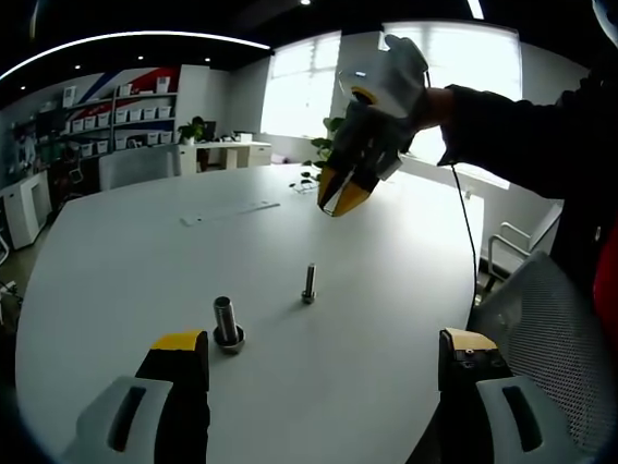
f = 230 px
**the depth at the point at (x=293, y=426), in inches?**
That's 6.1 in.

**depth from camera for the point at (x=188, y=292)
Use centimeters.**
The point at (x=188, y=292) sits about 30.2 cm away.

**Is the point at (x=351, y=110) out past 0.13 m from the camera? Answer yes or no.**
Yes

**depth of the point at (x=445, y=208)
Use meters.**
1.012 m.

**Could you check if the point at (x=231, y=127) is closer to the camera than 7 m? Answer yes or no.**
Yes

